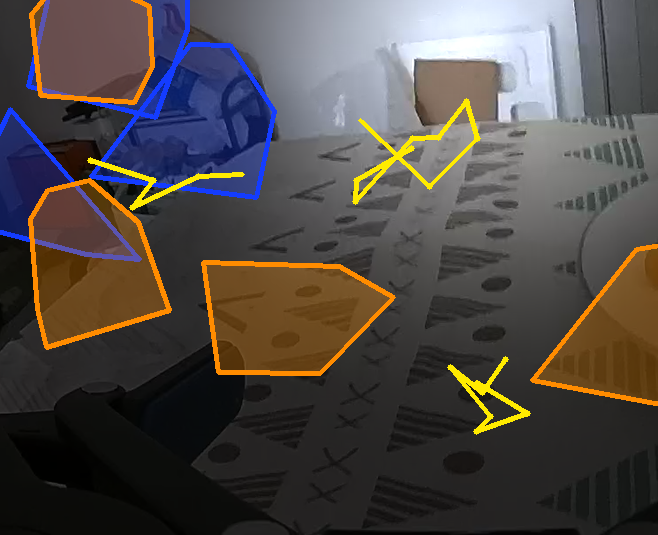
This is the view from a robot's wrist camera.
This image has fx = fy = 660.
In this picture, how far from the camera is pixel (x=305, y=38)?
1.95m

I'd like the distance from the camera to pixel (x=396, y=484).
0.30m

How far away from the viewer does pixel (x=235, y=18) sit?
2.01m

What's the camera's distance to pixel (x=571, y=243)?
0.41m

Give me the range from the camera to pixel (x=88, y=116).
2.11m

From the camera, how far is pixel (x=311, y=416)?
0.35m

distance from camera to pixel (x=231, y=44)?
2.06m

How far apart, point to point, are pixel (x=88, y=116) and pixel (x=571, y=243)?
2.02m

